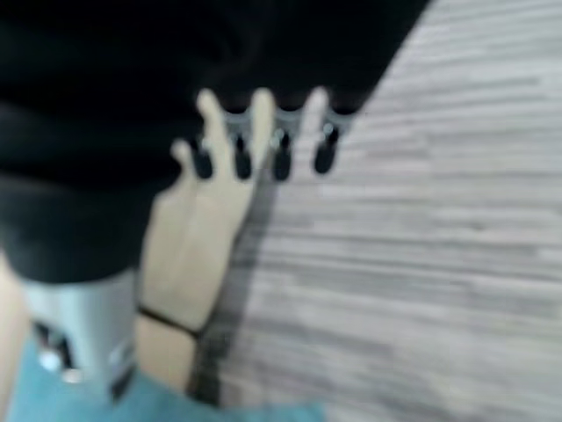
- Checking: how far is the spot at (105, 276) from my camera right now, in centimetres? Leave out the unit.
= 8.3
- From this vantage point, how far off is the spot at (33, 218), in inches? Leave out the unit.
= 2.9
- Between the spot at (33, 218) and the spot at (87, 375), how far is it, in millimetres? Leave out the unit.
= 84
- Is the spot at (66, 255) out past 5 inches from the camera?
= nope
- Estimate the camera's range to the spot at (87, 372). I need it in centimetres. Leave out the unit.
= 11.6
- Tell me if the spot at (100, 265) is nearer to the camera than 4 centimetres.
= nope
